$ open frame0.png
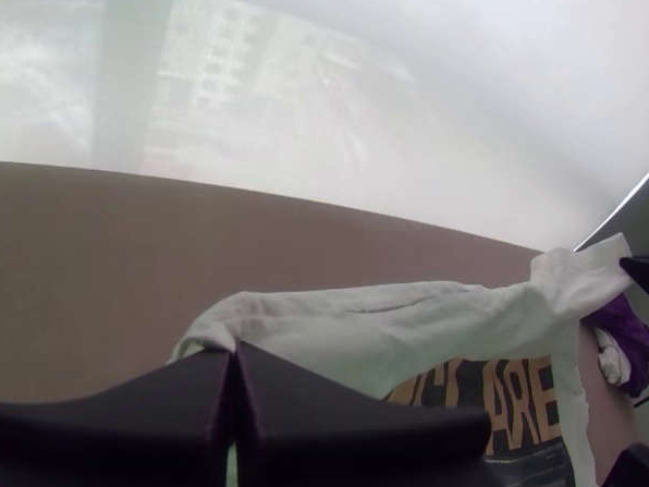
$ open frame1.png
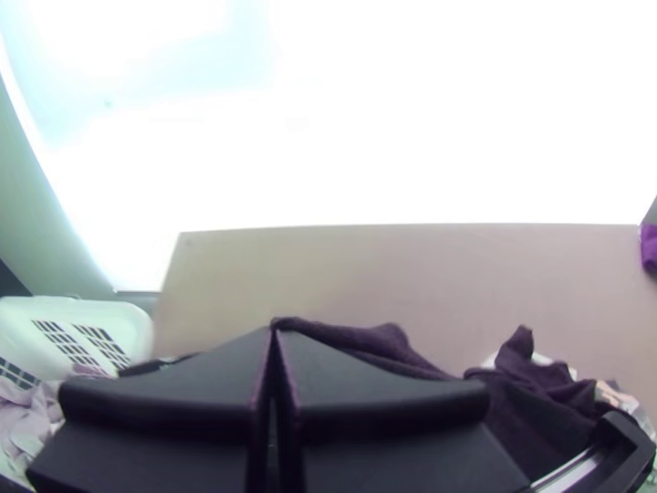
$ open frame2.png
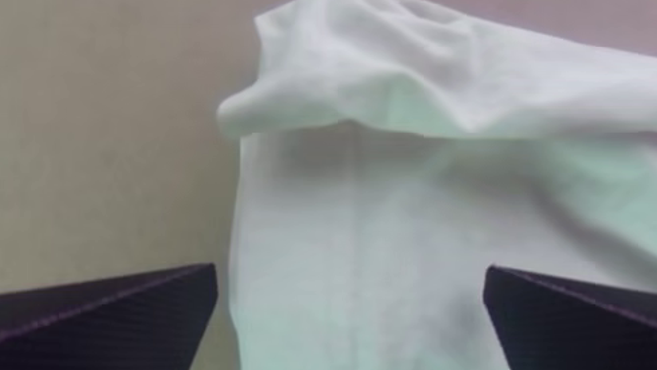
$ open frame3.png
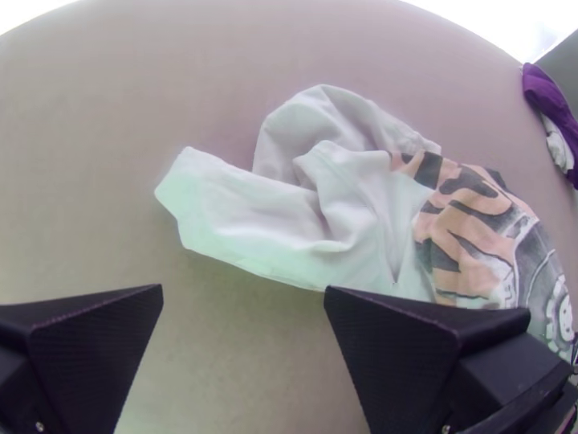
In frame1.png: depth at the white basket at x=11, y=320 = 33.4 cm
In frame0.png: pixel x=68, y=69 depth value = 33.2 cm
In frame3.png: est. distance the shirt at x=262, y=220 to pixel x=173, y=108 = 12.7 cm
